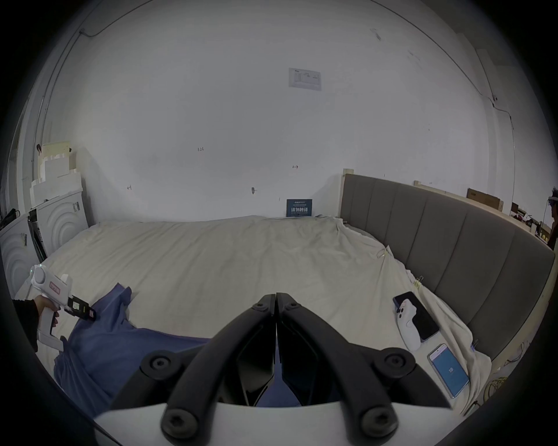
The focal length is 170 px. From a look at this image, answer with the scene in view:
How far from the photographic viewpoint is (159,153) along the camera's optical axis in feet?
2.835

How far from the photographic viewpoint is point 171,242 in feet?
2.230

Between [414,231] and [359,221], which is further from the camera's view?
[359,221]

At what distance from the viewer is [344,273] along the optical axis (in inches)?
19.45

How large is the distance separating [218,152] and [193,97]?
1.442 feet

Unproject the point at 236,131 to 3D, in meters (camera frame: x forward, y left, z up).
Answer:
(0.901, 0.267, 0.569)

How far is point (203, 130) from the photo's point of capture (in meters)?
0.865

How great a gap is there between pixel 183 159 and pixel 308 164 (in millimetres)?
827

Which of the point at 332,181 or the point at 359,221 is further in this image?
the point at 332,181

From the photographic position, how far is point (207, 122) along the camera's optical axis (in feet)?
2.797

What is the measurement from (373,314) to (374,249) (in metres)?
0.324

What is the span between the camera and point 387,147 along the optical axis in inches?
40.46

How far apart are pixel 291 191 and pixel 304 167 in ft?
0.581

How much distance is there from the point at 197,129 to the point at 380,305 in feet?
4.080

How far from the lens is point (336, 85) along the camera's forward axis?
2.750 feet

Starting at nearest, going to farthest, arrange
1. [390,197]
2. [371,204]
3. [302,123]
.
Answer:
[390,197], [371,204], [302,123]

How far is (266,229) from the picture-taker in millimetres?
847

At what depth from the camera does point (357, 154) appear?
103.0cm

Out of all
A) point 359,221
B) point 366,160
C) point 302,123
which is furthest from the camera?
point 366,160

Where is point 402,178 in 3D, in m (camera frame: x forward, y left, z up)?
(1.127, -1.051, 0.389)

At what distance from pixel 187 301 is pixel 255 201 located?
786 millimetres

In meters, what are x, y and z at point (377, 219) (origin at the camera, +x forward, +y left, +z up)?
(0.649, -0.437, 0.017)

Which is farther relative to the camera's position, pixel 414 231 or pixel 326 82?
pixel 326 82
